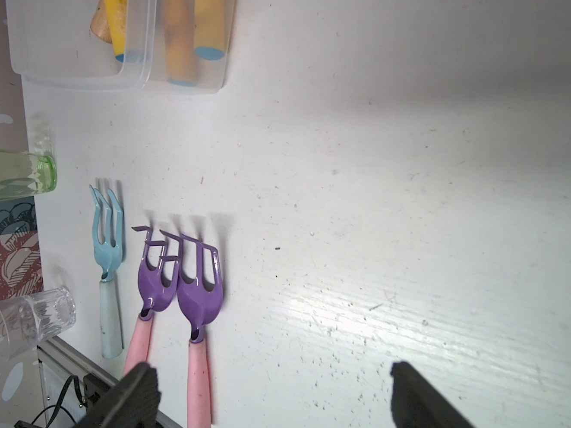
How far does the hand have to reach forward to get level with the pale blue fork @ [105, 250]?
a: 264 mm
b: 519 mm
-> a
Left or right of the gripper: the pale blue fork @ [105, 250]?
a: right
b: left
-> b
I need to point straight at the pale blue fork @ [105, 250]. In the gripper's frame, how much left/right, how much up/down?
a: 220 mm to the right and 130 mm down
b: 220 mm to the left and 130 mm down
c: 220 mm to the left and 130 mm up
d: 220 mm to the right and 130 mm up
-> b
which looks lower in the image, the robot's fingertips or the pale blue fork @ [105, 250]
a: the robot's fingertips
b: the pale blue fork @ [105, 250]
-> a
